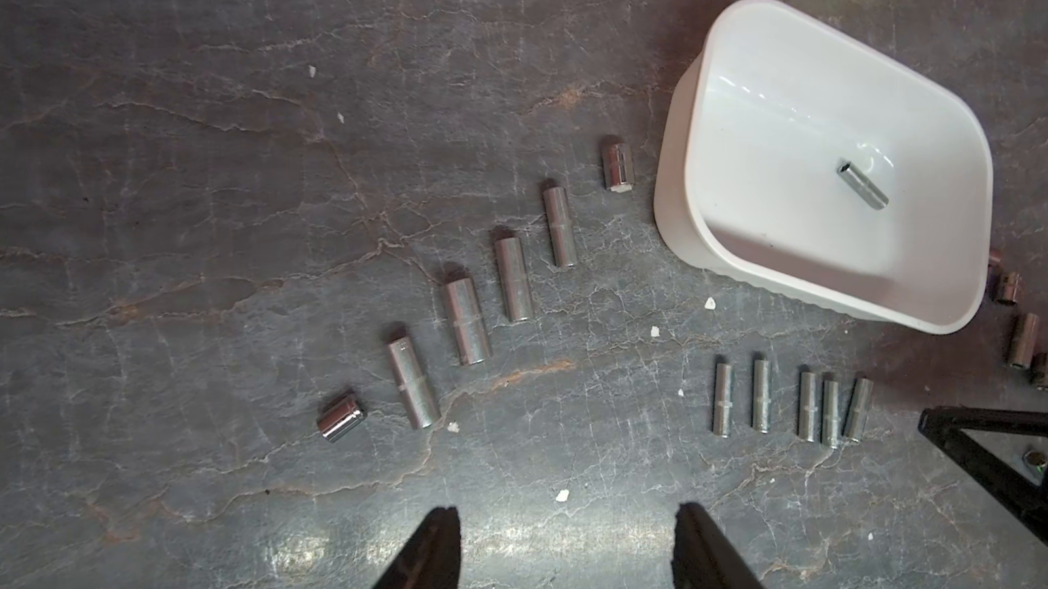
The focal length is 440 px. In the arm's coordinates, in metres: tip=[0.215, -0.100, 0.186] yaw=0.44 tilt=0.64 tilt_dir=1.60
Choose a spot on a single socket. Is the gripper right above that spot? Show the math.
Single socket: pixel (862, 186)
Where the gripper would land: (479, 399)
Offset right in the image ≈ 0.302 m
Offset up in the image ≈ 0.147 m
Image right, in the arm's axes = (cos(yaw), sin(yaw)) = (cos(0.44), sin(0.44)) = (0.905, 0.426)
Image up, in the arm's axes = (-sin(yaw), cos(yaw)) = (-0.426, 0.905)
Move = offset right × image right + offset up × image up = 0.302 × (0.905, 0.426) + 0.147 × (-0.426, 0.905) = (0.211, 0.262) m
Target = tip + move = (0.215, -0.100) + (0.211, 0.262) = (0.426, 0.162) m
Length of the move = √(0.211² + 0.262²) = 0.336 m
Lined up (within 0.02 m)? 0.336 ≥ 0.02, so no
